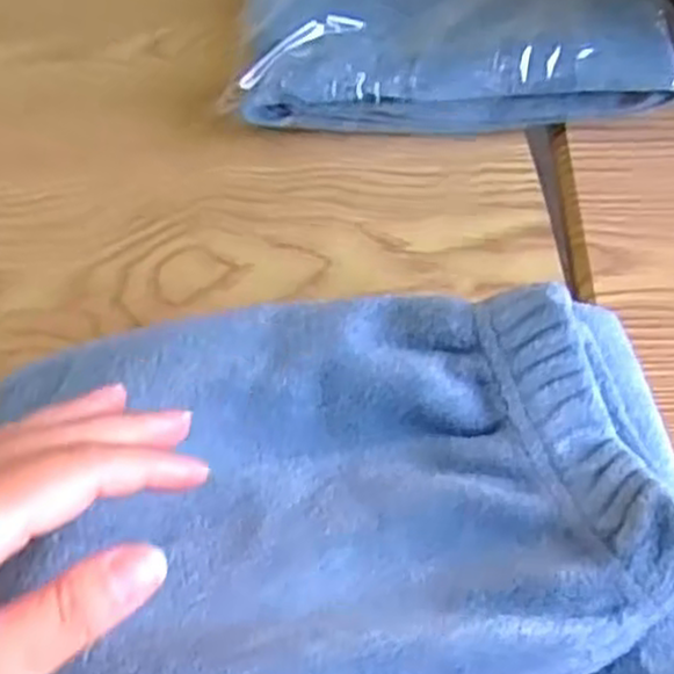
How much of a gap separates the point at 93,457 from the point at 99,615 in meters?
0.042

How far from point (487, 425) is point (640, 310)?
0.490 ft

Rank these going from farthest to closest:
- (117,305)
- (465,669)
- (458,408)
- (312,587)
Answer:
(117,305)
(458,408)
(312,587)
(465,669)

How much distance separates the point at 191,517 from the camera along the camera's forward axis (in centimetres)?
31.6

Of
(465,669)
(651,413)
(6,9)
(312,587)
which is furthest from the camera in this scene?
(6,9)

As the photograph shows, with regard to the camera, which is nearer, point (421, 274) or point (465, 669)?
point (465, 669)

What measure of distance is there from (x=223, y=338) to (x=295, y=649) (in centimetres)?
13.4

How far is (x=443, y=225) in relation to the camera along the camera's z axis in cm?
48.1

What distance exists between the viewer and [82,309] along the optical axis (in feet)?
1.496

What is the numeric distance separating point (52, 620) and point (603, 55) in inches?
15.80

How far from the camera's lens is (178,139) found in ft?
1.714

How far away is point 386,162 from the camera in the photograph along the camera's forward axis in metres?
0.509

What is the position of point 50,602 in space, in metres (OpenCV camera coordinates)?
(-0.073, 0.068, 0.224)

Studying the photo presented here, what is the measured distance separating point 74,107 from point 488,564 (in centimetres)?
39.7

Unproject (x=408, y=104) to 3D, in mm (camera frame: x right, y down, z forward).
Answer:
(40, -130, 496)

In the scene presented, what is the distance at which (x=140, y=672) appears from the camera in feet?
0.864

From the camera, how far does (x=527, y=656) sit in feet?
0.888

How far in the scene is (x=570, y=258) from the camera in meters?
0.470

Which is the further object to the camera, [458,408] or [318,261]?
[318,261]

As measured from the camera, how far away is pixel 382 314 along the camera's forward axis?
1.160ft

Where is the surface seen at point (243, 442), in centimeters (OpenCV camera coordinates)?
(-3.6, 4.1, 33.9)

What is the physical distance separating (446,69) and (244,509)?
0.283 metres

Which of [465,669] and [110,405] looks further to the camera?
[110,405]
